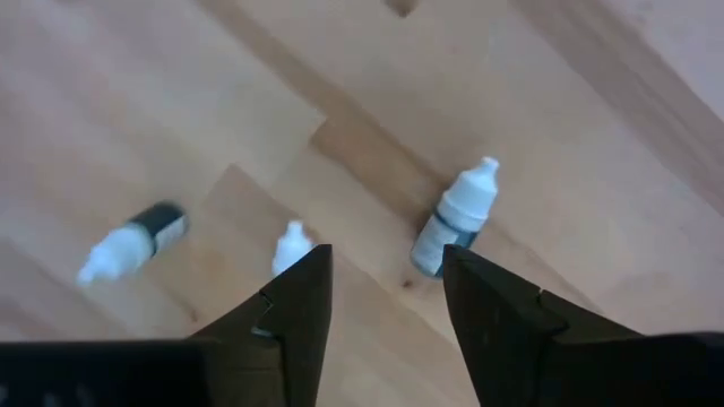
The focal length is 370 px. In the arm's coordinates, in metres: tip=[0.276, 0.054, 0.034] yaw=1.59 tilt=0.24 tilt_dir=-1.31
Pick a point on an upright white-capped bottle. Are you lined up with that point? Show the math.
Upright white-capped bottle: pixel (458, 215)
Spot straight below the gripper: (411, 202)
Offset right in the picture ≈ 0.018 m
Offset up in the picture ≈ 0.002 m
Picture right, in the arm's axes = (cos(yaw), sin(yaw)) = (cos(1.59), sin(1.59)) = (-0.019, 1.000)
Picture up, in the arm's axes = (-sin(yaw), cos(yaw)) = (-1.000, -0.019)
Move = offset right × picture right + offset up × picture up = 0.018 × (-0.019, 1.000) + 0.002 × (-1.000, -0.019) = (-0.002, 0.018) m
Target = tip + move = (0.276, 0.054) + (-0.002, 0.018) = (0.274, 0.072) m
Distance to move = √((-0.002)² + 0.018²) = 0.018 m
Lined up (within 0.02 m)? 0.018 < 0.02, so yes
